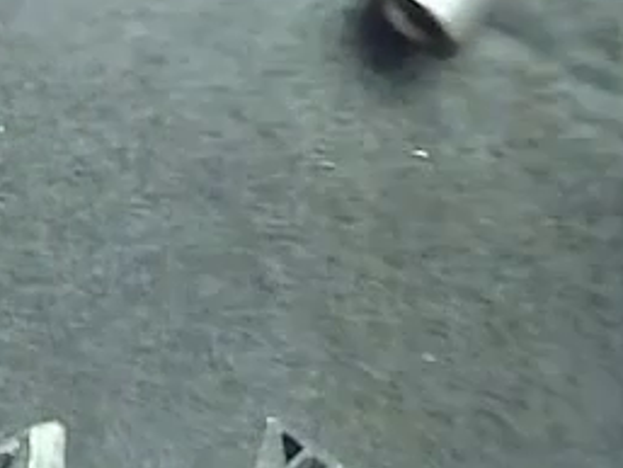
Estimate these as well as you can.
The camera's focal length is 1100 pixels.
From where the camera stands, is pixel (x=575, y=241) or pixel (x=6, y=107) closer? Pixel (x=6, y=107).
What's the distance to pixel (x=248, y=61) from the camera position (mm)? 183 millimetres.
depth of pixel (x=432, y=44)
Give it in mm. 186 millimetres.
